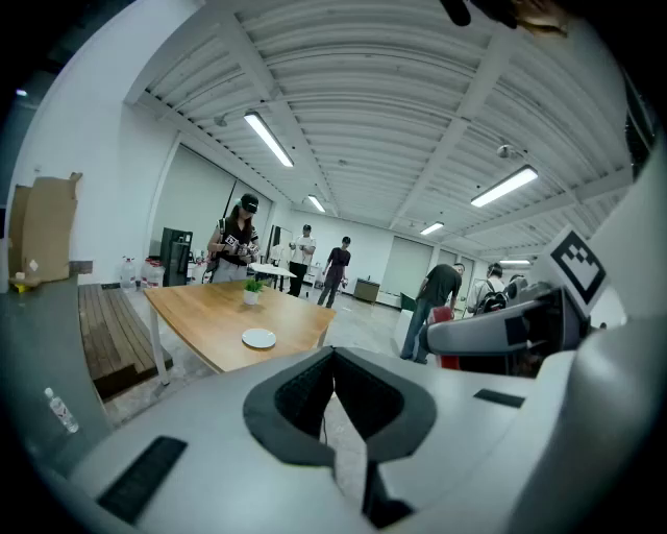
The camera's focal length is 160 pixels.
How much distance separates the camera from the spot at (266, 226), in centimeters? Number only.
490.6

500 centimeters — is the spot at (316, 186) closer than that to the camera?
Yes.

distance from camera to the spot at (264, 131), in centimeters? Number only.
154.4

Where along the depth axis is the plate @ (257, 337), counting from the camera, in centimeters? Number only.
64.6

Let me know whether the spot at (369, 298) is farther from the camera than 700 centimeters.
No.

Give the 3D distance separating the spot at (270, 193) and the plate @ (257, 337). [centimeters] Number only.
488.3

